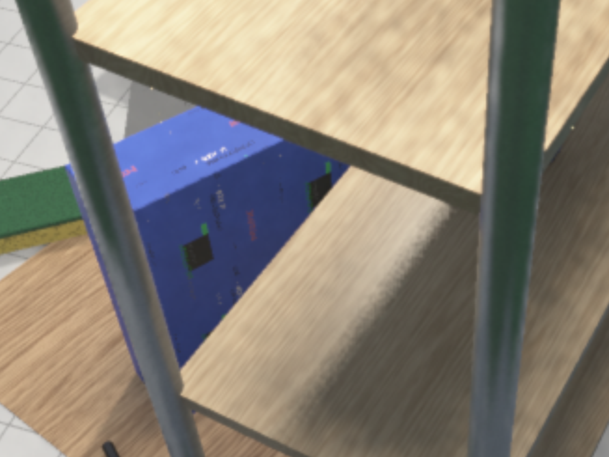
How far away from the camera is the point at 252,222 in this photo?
0.718 metres

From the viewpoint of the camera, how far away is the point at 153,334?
511 millimetres

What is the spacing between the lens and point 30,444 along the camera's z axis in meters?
0.811

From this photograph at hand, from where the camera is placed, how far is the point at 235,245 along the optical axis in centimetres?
72.3

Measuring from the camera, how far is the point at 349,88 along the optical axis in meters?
0.363

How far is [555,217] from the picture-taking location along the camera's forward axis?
61.0cm

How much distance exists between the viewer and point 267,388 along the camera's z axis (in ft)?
1.801
